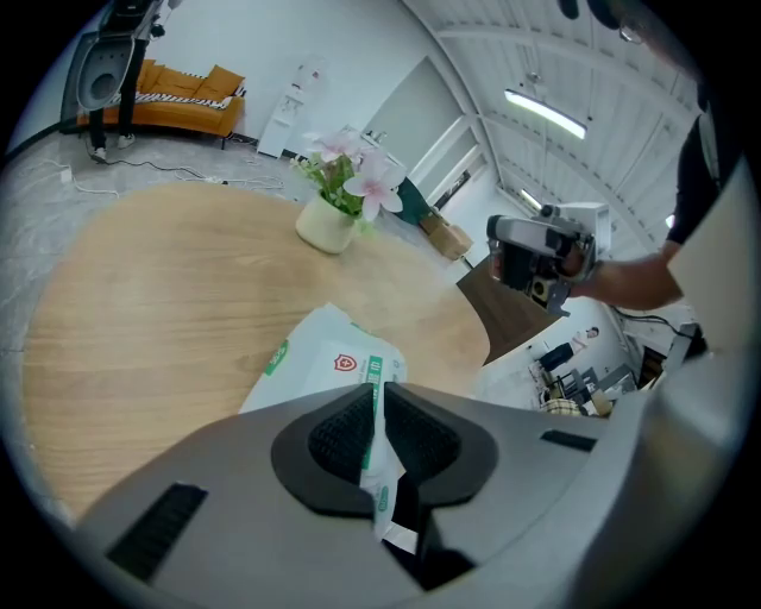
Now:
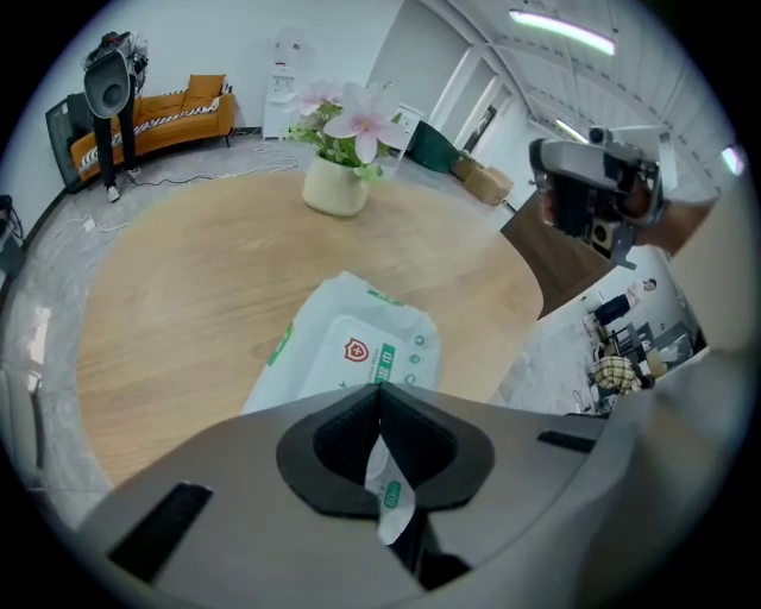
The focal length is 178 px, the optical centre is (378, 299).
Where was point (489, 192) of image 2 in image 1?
[450, 247]
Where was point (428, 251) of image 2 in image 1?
[396, 295]
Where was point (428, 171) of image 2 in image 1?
[400, 221]
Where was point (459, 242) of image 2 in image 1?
[421, 290]
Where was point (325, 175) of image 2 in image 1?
[321, 213]
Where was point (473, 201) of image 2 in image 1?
[435, 254]
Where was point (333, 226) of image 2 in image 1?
[319, 260]
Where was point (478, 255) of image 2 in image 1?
[436, 303]
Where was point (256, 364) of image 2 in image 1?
[240, 376]
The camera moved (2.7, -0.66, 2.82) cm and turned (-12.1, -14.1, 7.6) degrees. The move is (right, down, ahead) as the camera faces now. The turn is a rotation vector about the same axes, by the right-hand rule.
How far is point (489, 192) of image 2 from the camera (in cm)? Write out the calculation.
Match in image 1: (450, 247)
Lens distortion: too large to triangulate
Estimated depth ≈ 274.7 cm
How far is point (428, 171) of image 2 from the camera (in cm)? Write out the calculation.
Match in image 1: (400, 221)
Lens distortion: too large to triangulate
Estimated depth ≈ 261.2 cm
